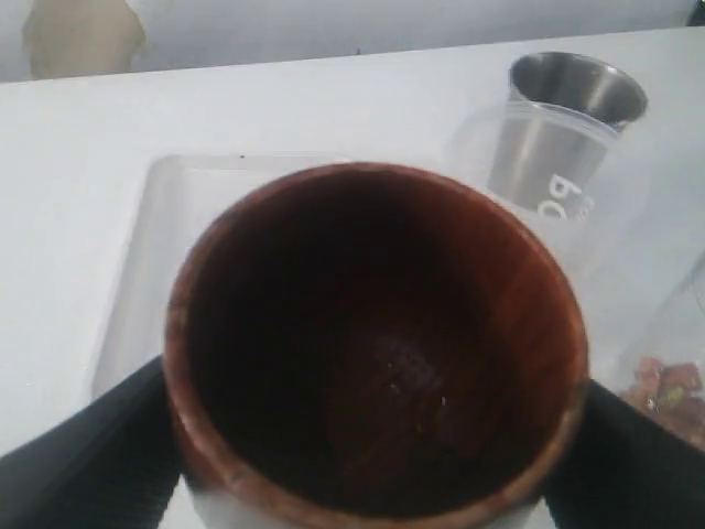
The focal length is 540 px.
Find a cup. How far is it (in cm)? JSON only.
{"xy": [376, 355], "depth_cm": 14.0}
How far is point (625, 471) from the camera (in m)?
0.081
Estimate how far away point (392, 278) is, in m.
0.125
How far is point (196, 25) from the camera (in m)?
0.576
